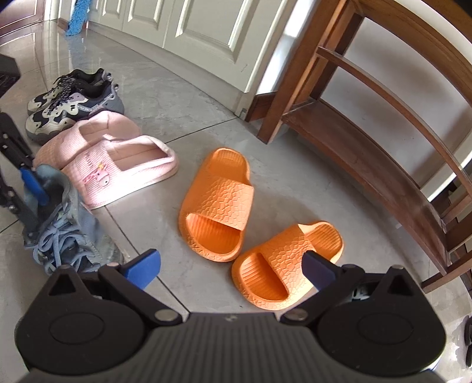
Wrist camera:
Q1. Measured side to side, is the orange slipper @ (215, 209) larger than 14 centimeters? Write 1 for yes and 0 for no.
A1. 0

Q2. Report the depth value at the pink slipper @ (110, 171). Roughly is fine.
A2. ~29 centimeters

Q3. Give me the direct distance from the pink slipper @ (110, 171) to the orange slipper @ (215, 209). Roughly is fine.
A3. ~17 centimeters

